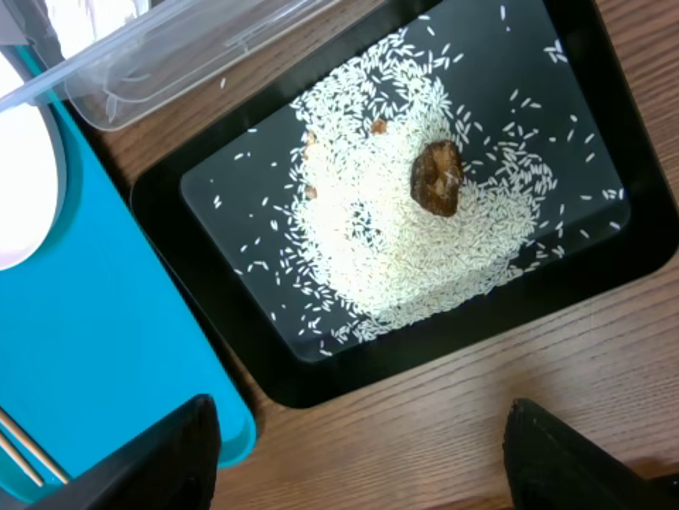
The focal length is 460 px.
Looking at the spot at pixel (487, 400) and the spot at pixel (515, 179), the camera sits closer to the spot at pixel (515, 179).
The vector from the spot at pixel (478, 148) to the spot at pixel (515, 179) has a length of 29 mm.
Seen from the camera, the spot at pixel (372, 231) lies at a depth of 298 mm.
